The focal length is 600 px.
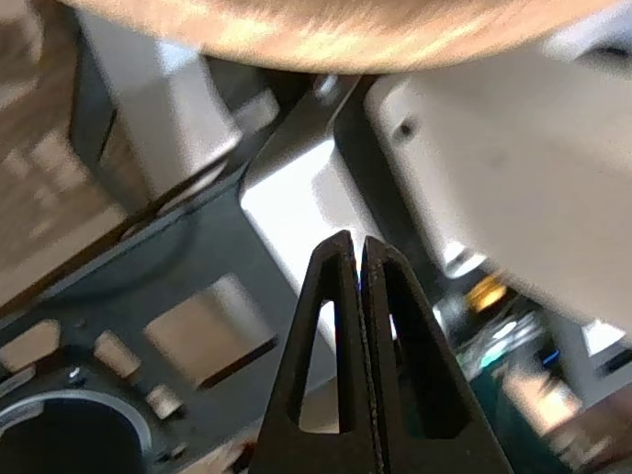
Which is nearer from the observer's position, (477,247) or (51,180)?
(477,247)

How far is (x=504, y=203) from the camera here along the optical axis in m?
0.28

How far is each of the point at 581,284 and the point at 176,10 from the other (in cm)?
20.5

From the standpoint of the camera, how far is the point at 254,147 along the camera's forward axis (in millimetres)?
321

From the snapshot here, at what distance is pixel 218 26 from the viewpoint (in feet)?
0.52

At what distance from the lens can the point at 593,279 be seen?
25.0 centimetres

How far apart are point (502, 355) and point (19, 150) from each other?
0.66 metres

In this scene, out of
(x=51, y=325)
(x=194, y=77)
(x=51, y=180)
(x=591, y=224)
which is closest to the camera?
(x=591, y=224)

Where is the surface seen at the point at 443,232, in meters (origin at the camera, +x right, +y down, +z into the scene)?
(0.075, -0.002, 0.355)

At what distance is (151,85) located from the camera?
524mm

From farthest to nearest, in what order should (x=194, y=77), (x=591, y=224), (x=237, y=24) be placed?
1. (x=194, y=77)
2. (x=591, y=224)
3. (x=237, y=24)

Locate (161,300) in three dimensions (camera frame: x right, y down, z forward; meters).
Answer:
(-0.085, 0.035, 0.322)

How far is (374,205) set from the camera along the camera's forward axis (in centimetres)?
33.5

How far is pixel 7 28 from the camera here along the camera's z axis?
68.9 centimetres

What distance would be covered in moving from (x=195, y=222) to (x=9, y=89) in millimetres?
552

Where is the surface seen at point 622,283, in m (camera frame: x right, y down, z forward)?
(0.119, 0.018, 0.231)

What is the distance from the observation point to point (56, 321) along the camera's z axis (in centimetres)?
30.8

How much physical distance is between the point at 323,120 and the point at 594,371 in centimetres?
26.8

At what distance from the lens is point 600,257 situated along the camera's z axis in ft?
0.77

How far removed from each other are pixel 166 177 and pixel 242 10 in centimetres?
44.9

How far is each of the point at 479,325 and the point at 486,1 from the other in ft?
0.81

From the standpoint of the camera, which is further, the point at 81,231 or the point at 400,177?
the point at 81,231
